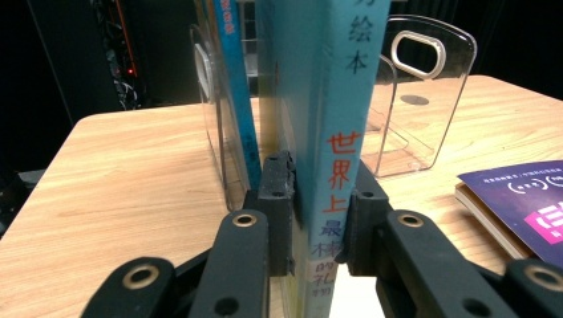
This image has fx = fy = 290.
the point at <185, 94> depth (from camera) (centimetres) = 180.0
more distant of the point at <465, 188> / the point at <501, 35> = point at <501, 35>
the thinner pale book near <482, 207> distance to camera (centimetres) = 24.3
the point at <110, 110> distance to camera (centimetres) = 134.1
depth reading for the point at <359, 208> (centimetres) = 7.4
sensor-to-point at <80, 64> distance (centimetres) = 119.5
